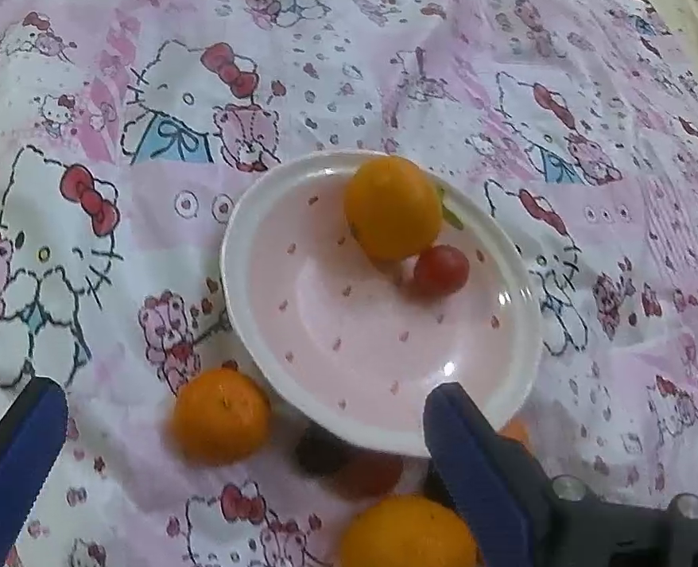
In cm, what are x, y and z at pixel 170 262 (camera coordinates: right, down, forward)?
(-9.4, -1.1, 24.7)

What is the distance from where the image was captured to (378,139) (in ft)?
1.134

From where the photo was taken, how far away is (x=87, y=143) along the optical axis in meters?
0.255

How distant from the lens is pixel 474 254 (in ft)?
1.074

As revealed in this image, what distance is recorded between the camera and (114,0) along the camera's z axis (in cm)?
32.0

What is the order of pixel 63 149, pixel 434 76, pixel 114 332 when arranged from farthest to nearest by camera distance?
1. pixel 434 76
2. pixel 63 149
3. pixel 114 332

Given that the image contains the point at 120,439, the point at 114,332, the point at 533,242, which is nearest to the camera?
the point at 120,439

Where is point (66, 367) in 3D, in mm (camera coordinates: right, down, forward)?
(-124, 40, 191)

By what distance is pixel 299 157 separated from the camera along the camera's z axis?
314 millimetres

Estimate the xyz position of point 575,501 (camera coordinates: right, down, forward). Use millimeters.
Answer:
(42, 38, 74)

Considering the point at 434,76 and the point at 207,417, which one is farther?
the point at 434,76

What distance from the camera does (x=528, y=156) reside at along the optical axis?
15.54 inches

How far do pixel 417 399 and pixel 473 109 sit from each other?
26.7cm

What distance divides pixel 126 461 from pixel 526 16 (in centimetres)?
56.7

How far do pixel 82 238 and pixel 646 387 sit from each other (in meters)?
0.397

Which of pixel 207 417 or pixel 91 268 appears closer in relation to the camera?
pixel 207 417

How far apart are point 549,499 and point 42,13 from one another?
415 millimetres

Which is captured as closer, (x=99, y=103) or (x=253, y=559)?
(x=253, y=559)

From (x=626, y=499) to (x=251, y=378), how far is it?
25.8cm

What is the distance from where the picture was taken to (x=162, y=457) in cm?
20.4

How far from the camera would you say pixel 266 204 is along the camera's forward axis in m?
0.278

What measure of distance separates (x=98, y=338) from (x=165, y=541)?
10.1 cm

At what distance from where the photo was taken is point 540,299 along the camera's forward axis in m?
0.325
